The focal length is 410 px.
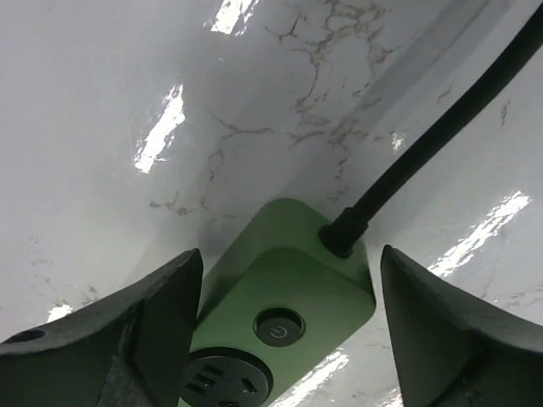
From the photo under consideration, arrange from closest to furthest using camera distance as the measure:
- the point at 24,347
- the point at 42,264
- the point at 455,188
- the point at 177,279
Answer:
the point at 24,347, the point at 177,279, the point at 455,188, the point at 42,264

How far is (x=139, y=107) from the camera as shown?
0.432 ft

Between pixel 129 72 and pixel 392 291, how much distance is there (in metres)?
0.106

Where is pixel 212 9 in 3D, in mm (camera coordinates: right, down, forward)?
(-17, -55, 117)

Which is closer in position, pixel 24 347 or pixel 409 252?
pixel 24 347

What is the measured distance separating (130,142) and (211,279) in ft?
0.186

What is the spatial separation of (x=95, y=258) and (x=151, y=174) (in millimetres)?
46

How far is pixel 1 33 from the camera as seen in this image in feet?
0.402

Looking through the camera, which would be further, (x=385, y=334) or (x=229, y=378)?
(x=385, y=334)

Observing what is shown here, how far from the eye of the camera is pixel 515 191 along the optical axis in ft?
0.461

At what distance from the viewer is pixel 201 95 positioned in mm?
129

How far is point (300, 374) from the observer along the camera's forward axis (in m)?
0.147

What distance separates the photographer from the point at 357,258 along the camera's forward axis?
0.135m

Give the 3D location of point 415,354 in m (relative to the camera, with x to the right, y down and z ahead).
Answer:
(0.038, 0.040, 0.104)

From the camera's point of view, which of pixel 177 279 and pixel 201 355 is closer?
pixel 177 279

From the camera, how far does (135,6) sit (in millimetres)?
117

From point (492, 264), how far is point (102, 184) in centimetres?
15.1

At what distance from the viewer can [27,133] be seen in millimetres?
138

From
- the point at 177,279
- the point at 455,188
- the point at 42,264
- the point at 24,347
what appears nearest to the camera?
the point at 24,347

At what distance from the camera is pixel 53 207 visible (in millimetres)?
151

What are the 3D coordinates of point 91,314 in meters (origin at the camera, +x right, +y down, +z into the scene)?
(-0.039, 0.024, 0.090)

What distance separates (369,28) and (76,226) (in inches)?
4.85

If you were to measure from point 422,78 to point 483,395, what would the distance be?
9.2 centimetres
